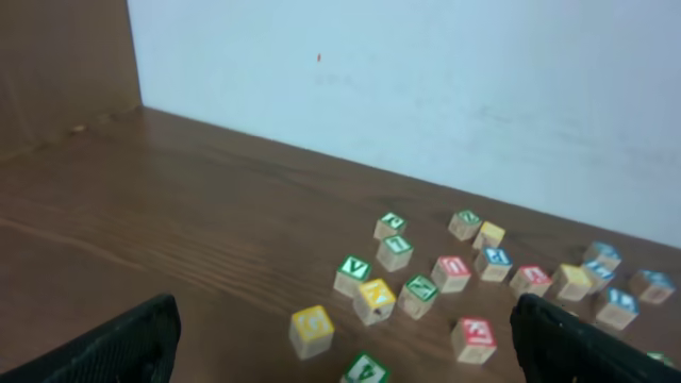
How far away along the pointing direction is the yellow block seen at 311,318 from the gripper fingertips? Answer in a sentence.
In the pointing direction, the distance still to close between the jaws and the yellow block seen at 311,318 is 6.3 inches.
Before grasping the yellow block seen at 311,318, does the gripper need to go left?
Yes
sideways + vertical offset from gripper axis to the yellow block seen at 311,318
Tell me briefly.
Shift 1.1 inches left and 6.7 inches down.
